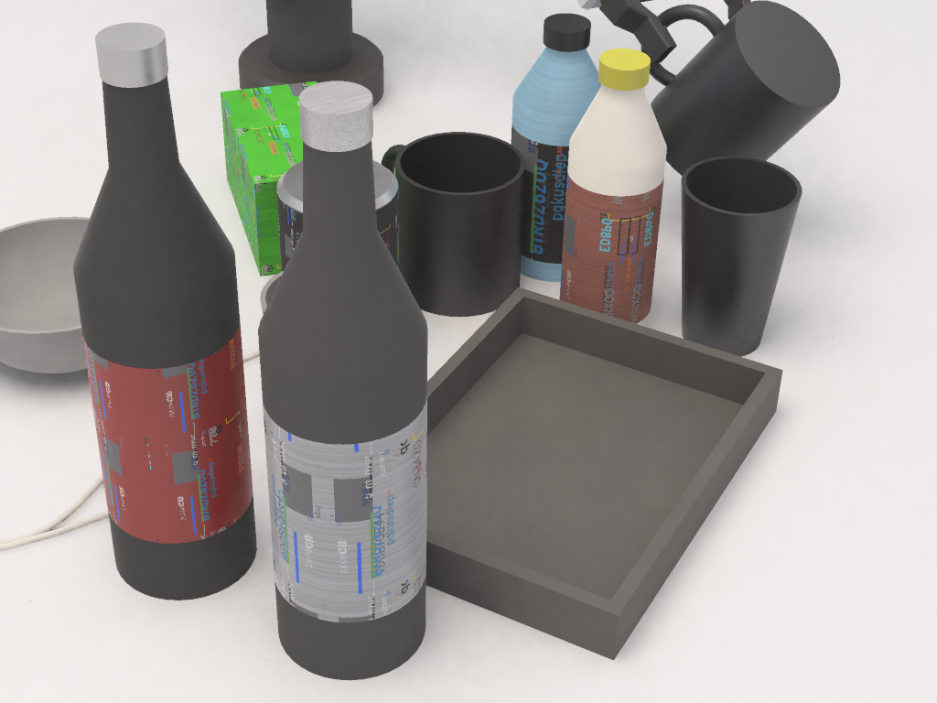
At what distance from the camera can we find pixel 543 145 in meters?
1.05

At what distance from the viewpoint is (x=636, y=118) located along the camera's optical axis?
966 mm

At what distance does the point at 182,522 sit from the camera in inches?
32.39

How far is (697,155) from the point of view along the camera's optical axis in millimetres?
1085

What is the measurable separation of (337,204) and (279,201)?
0.32 m

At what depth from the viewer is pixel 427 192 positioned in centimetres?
102.3

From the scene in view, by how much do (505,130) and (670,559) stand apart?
1.676 feet

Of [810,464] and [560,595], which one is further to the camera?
[810,464]

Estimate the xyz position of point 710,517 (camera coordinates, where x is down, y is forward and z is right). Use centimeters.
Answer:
(9.3, 91.5, 13.6)

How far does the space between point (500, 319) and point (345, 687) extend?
0.29 metres

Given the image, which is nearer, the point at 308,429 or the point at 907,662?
the point at 308,429

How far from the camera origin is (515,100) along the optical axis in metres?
1.06

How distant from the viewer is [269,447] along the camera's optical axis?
751mm

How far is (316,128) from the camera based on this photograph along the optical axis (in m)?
0.66

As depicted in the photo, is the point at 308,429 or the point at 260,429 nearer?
the point at 308,429

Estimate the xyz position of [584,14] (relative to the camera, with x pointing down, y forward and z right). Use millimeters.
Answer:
(-303, 1467, 104)

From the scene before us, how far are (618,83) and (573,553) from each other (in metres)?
0.28
